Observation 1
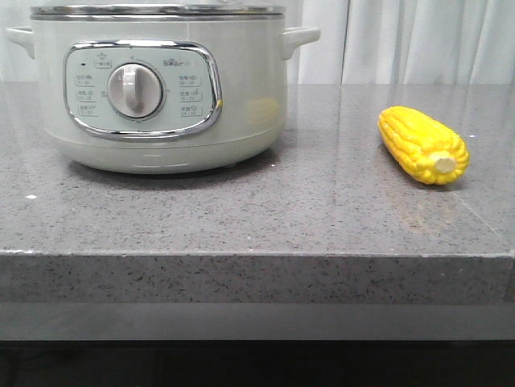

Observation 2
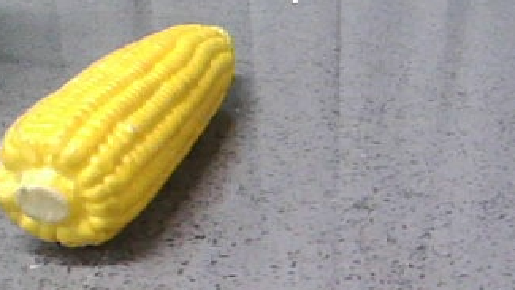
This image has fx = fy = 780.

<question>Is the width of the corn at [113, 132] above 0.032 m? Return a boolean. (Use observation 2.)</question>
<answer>True</answer>
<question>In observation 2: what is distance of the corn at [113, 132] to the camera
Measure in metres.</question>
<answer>Roughly 0.261 m</answer>
